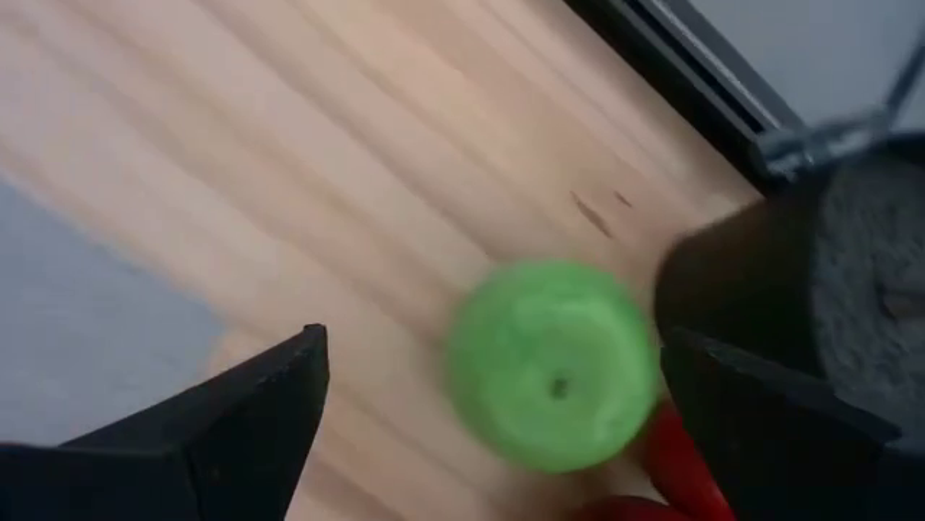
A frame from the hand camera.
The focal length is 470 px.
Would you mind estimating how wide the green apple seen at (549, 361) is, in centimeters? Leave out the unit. 7.2
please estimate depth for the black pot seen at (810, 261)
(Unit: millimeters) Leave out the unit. 151
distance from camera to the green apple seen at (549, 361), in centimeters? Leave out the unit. 15.0
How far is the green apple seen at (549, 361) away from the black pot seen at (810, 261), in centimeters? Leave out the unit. 9.1
